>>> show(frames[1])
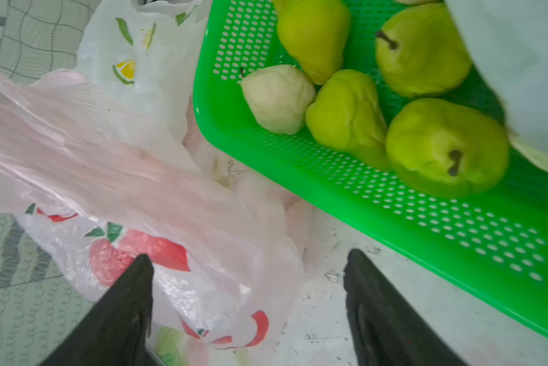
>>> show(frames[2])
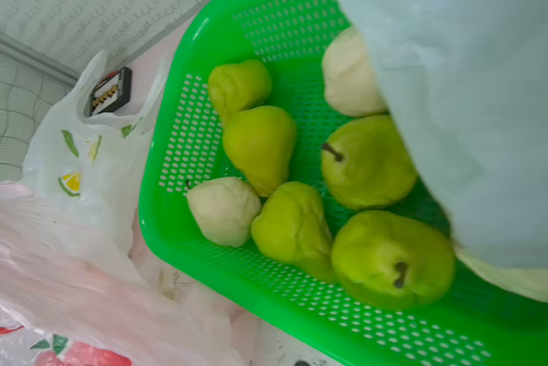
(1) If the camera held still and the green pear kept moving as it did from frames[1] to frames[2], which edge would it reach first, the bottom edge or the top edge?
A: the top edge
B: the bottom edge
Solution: B: the bottom edge
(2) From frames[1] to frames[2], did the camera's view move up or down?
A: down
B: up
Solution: B: up
